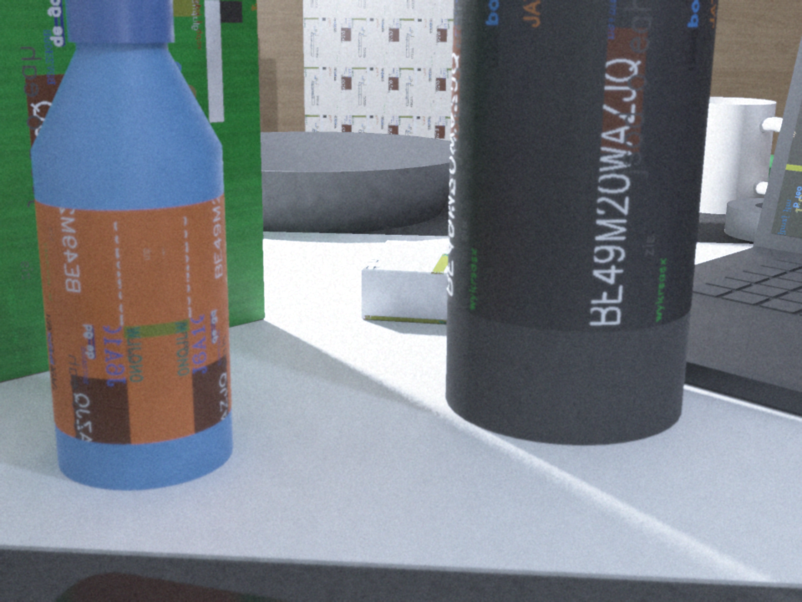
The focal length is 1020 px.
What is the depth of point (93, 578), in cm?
24.5
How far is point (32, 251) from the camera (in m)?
0.392
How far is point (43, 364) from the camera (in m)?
0.405
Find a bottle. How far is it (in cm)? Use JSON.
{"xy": [133, 257], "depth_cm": 28.7}
